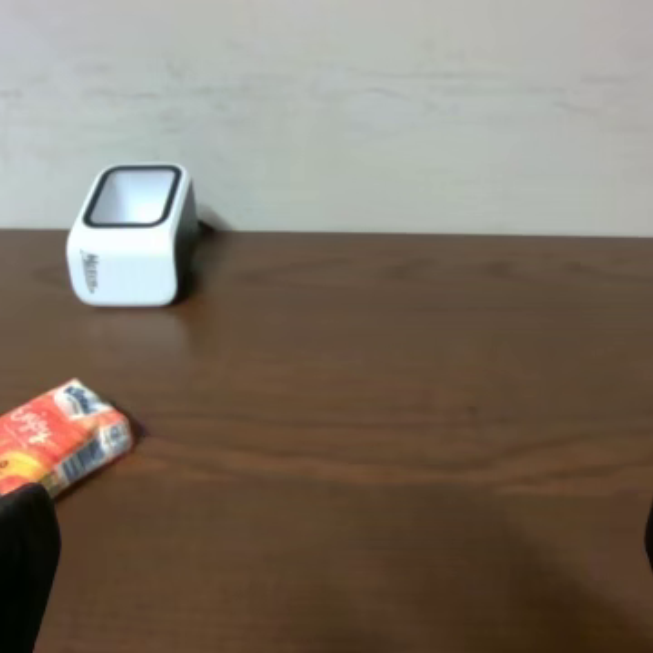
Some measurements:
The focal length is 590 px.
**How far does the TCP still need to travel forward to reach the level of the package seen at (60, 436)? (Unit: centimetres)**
18.9 cm.

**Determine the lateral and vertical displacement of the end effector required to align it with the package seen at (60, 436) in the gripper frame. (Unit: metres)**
0.153 m left; 0.115 m down.

